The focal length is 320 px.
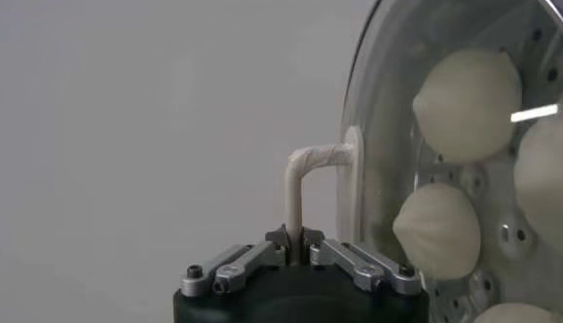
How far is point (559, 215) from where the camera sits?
0.13m

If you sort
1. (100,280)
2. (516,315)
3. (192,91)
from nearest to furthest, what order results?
(516,315) < (100,280) < (192,91)

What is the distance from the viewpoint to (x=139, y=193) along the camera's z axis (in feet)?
1.68

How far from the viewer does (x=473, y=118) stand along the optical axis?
0.20 meters

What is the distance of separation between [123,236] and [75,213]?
0.275 feet

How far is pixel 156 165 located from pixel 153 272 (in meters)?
0.17

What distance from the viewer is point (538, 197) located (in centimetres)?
13.3

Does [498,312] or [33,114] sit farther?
[33,114]

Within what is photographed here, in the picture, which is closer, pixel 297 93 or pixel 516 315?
pixel 516 315

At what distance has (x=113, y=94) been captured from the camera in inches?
21.18

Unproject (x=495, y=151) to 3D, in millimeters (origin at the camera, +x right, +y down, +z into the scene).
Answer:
(139, -7, 211)

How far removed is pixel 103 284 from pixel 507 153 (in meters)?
0.54

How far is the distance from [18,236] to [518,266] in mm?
628

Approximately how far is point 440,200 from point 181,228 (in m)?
0.40

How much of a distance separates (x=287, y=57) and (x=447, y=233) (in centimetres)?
44.9

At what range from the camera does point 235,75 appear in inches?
22.78

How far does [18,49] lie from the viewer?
52.8 cm

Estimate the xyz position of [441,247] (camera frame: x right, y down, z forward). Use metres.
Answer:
(0.115, 0.062, 0.231)

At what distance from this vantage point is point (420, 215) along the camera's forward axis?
0.802 feet

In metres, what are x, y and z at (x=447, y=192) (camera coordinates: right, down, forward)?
(0.127, 0.023, 0.248)

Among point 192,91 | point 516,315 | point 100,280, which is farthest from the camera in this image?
point 192,91

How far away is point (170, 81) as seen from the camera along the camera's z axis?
0.56 metres
